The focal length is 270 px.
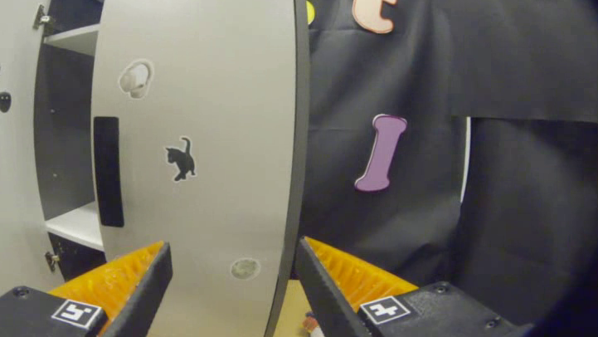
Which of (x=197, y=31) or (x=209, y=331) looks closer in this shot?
(x=197, y=31)

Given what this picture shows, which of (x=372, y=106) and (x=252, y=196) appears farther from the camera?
(x=372, y=106)

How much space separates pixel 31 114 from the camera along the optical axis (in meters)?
0.29

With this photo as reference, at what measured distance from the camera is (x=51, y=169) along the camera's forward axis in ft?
1.19

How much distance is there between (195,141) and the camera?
311mm

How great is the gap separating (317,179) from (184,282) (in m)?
0.62

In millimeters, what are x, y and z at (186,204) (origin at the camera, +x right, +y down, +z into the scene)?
(-147, 58, 328)

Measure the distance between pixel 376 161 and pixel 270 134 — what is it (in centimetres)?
66.1

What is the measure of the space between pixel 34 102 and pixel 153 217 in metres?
0.36

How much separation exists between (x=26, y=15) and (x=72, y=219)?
1.644ft

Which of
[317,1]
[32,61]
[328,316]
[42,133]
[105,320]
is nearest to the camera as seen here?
[105,320]

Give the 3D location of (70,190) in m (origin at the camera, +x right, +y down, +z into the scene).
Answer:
(-0.502, 0.077, 0.432)

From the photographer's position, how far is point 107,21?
0.825ft

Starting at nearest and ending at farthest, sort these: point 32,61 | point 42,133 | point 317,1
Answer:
point 32,61
point 42,133
point 317,1

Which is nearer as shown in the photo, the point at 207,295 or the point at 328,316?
the point at 328,316

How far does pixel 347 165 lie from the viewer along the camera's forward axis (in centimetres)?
90.5

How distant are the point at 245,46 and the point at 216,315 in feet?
1.58

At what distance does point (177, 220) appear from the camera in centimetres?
33.1

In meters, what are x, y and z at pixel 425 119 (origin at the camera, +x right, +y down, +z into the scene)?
(0.473, -0.180, 0.870)

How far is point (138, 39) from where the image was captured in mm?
268

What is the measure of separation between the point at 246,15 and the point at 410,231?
0.98m

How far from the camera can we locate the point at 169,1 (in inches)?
10.31

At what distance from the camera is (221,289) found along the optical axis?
36.9cm
